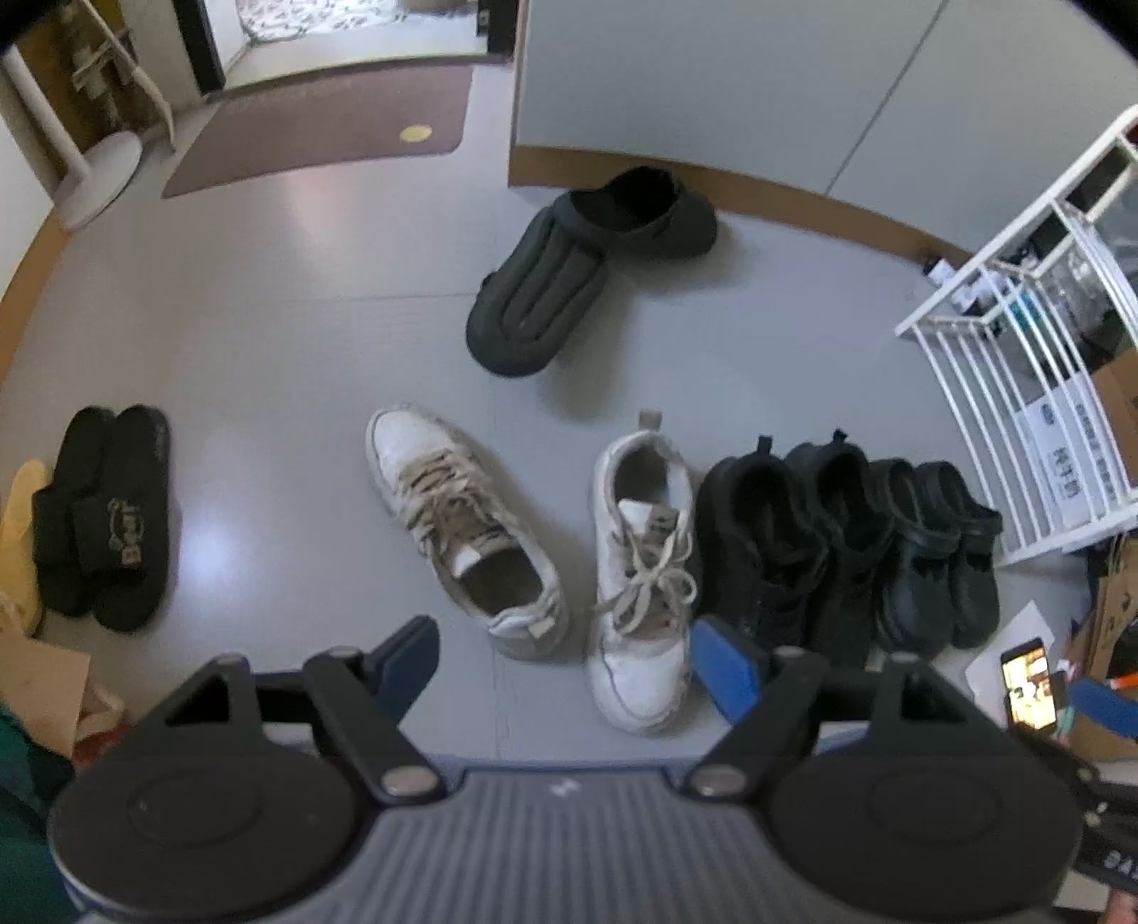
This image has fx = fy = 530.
Seen from the camera, the offset of the white rack at (1009, 354) from the black smooth shoe at (843, 505) is 22.6 inches to the right, 12.0 inches up and 7.7 inches forward.
In image terms, the vertical direction the white rack at (1009, 354) must move to reach the white sneaker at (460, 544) is down.
The side of the image the white sneaker must move toward to reach the white rack at (1009, 354) is the right.
Pushing the white sneaker to the white rack at (1009, 354) moves it, in depth from the camera, farther
